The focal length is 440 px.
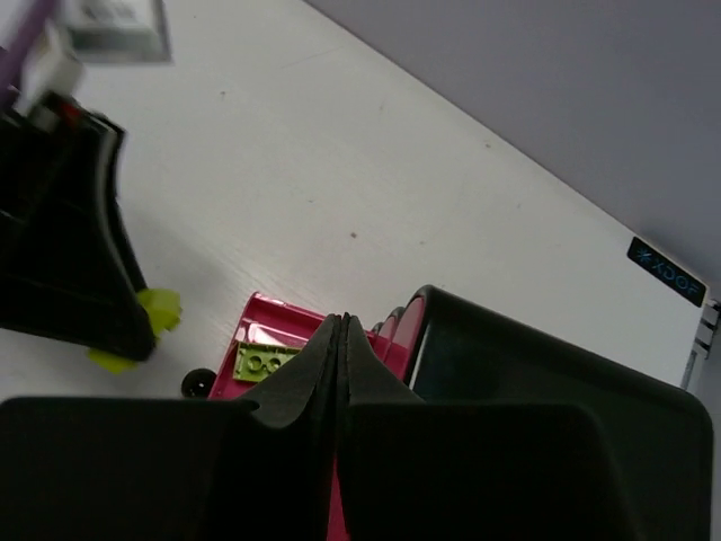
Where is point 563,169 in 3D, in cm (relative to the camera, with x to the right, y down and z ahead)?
(23.8, -12.6, 51.4)

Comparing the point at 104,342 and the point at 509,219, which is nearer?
the point at 104,342

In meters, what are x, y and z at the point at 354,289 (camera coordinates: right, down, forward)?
(-0.006, 0.012, 0.433)

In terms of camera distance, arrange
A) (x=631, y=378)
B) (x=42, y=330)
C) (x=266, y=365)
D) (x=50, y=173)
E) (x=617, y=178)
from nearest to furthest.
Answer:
(x=50, y=173) < (x=42, y=330) < (x=631, y=378) < (x=266, y=365) < (x=617, y=178)

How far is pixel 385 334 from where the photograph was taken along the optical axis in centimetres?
31.5

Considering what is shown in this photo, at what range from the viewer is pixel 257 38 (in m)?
0.50

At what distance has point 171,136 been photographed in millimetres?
440

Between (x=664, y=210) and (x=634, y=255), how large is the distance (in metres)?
0.06

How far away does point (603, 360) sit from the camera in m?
0.27

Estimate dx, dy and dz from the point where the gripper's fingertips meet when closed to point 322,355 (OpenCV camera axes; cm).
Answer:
(-0.3, 0.2, -4.2)

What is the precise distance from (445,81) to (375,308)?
0.28m

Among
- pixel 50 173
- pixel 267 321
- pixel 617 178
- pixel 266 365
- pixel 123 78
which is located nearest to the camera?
pixel 50 173

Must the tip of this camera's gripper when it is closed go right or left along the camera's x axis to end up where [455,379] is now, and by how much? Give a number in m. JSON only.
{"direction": "right", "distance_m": 0.057}

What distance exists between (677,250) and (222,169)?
52.4 centimetres

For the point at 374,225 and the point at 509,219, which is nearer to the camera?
the point at 374,225

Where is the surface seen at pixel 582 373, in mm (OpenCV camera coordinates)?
(129, 56, 254)

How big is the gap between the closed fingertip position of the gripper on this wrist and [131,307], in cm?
13.2

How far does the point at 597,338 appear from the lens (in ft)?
1.56

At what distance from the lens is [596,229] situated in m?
0.52

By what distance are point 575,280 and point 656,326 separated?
0.358 feet

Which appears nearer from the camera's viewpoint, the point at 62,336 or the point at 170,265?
the point at 62,336

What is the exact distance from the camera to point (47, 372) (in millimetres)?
358

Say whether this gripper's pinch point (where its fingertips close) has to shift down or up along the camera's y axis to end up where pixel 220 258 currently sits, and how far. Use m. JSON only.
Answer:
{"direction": "up", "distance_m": 0.034}

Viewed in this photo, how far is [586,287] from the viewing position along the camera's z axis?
1.609 ft

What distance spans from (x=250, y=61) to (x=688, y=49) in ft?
1.36

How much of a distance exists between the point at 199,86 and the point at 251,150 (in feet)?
0.30

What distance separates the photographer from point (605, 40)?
1.258ft
